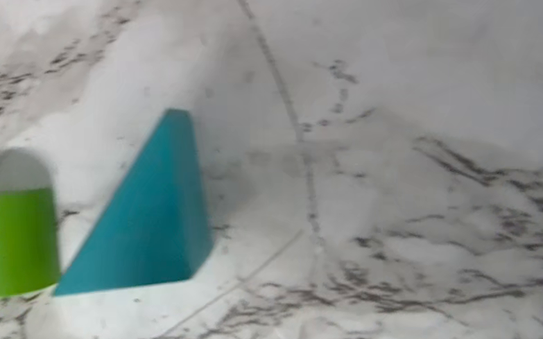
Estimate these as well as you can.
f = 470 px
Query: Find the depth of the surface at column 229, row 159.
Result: 14.2cm
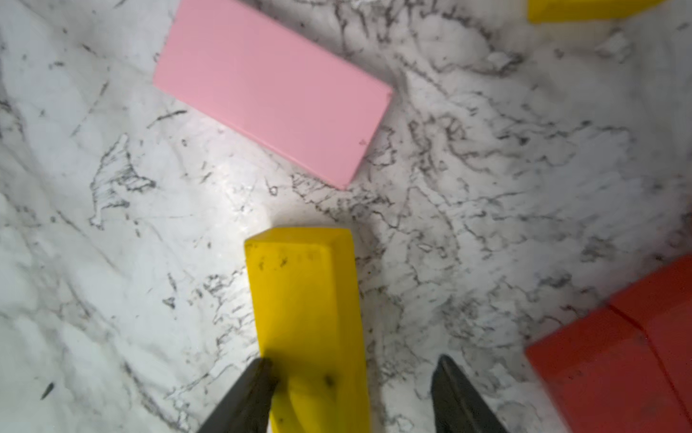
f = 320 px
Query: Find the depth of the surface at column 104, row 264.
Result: 11.2cm
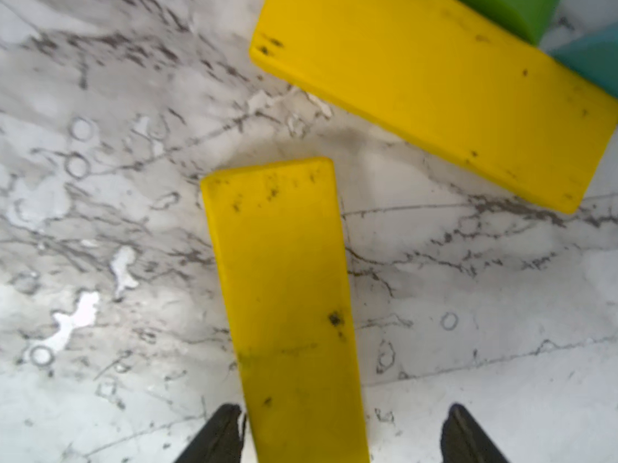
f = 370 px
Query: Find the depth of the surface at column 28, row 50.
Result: 8.8cm
